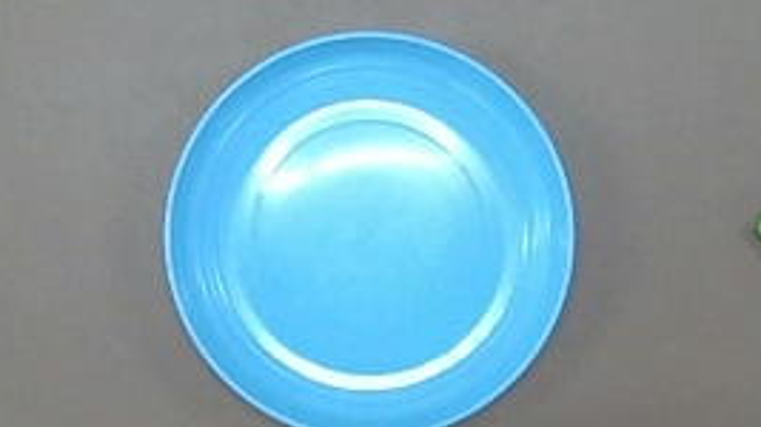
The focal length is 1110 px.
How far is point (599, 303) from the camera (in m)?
0.558
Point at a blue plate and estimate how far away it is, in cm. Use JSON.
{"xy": [369, 234], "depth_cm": 55.1}
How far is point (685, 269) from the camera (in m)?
0.556
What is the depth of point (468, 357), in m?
0.551
